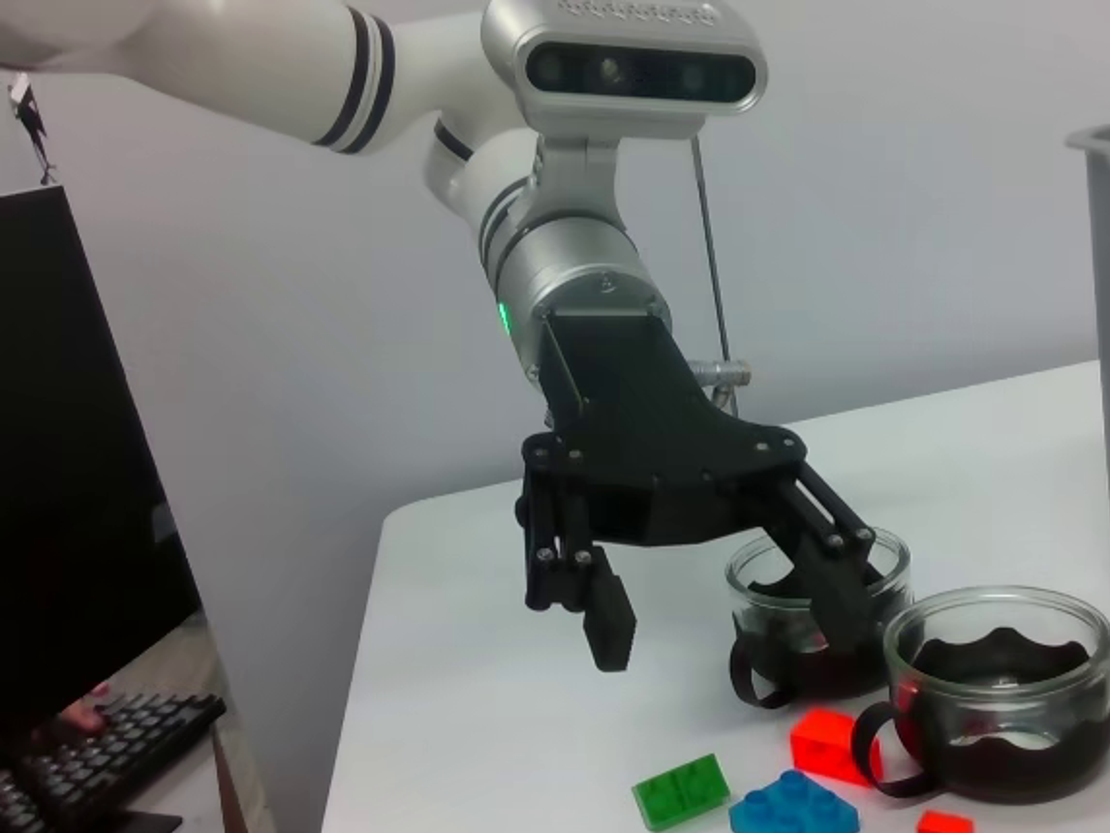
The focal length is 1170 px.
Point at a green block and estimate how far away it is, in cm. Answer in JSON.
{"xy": [680, 791], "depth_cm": 42.5}
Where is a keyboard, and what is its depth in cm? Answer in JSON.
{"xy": [109, 746], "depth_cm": 95.0}
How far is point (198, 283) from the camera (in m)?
0.778
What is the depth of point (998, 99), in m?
0.803
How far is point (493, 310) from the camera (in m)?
0.809
